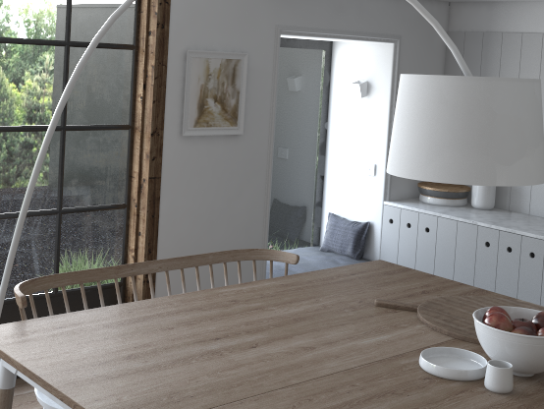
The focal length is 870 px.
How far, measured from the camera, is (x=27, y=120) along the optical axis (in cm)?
428

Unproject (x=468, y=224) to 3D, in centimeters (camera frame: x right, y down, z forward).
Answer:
(123, 12, 548)

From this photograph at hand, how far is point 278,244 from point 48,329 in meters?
3.35

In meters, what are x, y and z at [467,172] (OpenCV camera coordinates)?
(0.52, -0.09, 2.32)

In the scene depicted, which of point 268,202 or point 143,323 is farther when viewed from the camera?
point 268,202

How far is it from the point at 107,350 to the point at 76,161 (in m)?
1.89

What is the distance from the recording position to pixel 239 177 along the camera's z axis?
5080 millimetres

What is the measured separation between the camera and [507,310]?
9.80 ft

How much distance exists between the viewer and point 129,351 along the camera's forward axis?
2814 mm

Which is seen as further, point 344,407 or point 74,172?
point 74,172

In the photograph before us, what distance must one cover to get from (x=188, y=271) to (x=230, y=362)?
2198mm

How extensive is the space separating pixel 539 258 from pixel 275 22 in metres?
2.06

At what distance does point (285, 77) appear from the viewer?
5.99 meters

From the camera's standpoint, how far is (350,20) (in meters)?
5.48

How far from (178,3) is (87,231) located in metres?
1.31

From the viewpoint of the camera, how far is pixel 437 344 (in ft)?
10.1

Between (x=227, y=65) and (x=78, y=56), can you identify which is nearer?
(x=78, y=56)

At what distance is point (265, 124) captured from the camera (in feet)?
16.9

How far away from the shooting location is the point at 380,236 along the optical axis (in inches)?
238

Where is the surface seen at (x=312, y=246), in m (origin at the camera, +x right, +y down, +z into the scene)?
(0.30, 0.30, 6.45)

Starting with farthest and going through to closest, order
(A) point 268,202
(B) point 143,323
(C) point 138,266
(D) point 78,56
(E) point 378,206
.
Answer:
(E) point 378,206 > (A) point 268,202 > (D) point 78,56 > (C) point 138,266 > (B) point 143,323

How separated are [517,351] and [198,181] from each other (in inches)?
99.4

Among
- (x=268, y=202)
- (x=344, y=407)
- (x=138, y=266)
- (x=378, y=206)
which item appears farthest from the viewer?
(x=378, y=206)
